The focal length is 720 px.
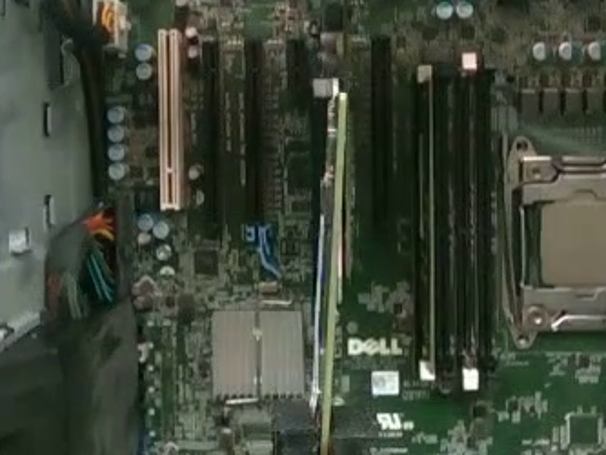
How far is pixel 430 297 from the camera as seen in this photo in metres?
0.35

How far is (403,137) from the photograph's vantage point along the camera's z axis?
352 mm

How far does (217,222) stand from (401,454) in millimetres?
146

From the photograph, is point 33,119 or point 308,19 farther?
point 308,19

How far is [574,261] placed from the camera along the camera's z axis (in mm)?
351

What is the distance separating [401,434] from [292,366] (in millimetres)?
65

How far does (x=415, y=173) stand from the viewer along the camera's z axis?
35.2cm

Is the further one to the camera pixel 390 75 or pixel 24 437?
pixel 390 75

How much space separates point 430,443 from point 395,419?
21 mm

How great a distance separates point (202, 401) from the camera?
0.37m

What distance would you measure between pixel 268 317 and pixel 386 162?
9.4 cm

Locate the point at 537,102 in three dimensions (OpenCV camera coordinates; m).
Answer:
(0.113, -0.061, 0.349)

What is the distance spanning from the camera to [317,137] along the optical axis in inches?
13.69

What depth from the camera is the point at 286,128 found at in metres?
0.35

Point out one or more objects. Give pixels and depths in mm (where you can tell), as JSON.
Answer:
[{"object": "ram", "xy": [332, 262]}, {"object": "socket", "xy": [586, 242], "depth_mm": 350}]

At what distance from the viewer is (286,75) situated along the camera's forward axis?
0.34m

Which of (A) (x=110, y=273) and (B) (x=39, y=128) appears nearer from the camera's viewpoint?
(B) (x=39, y=128)

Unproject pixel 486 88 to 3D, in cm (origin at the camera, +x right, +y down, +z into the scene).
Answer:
(8.7, -6.7, 34.3)
